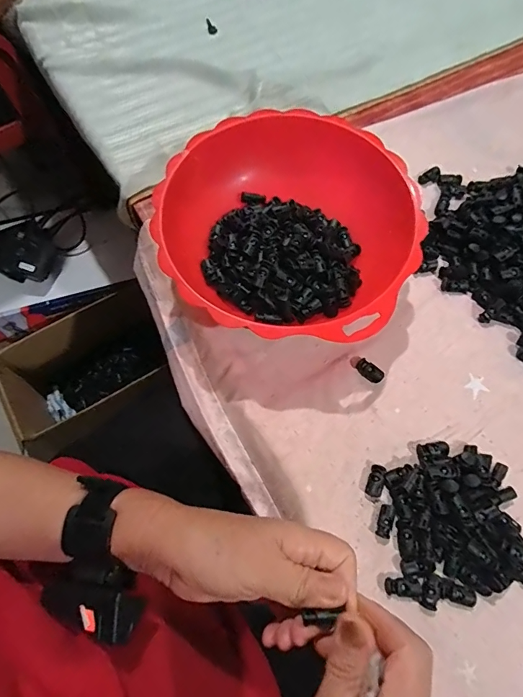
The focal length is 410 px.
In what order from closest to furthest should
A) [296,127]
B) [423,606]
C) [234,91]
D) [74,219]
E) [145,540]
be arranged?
[145,540] < [423,606] < [296,127] < [234,91] < [74,219]

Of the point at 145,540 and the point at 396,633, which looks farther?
the point at 145,540

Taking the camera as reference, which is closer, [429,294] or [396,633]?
[396,633]

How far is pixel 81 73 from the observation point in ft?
1.793

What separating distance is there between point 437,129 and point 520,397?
34.5 centimetres

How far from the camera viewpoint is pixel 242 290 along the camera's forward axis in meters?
0.394

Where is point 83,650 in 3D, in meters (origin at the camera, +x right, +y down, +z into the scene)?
(-0.122, 0.206, 0.282)

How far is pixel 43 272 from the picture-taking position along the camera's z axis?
77.2 cm

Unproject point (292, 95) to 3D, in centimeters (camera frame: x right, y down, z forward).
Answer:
(4.0, -32.3, 52.8)

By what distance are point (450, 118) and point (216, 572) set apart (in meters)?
0.579

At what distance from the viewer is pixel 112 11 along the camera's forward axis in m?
0.570

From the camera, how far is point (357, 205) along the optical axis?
0.429 meters

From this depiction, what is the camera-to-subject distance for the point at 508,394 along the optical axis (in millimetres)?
410

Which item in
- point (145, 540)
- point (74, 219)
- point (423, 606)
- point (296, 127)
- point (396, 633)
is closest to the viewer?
point (396, 633)

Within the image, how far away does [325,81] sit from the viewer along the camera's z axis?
547 millimetres

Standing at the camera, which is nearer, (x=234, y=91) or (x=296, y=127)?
(x=296, y=127)

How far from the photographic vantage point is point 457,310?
44.4 centimetres

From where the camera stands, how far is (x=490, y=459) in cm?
37.4

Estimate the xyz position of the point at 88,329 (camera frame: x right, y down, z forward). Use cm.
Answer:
(-33.7, -3.7, 80.5)

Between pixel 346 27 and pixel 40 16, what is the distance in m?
0.426

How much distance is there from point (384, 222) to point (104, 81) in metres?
0.420

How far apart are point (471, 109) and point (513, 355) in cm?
33.6

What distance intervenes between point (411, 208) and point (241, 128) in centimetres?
18.5
